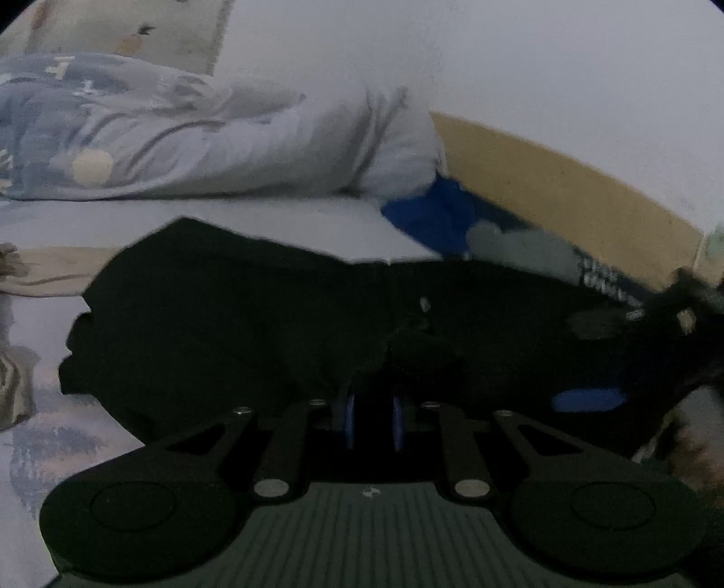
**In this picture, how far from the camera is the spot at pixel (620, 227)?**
81.2 centimeters.

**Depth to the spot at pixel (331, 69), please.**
107.8 centimeters.

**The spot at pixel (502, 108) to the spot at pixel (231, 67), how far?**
102.4 centimeters.

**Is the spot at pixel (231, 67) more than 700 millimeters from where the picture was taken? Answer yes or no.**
Yes.

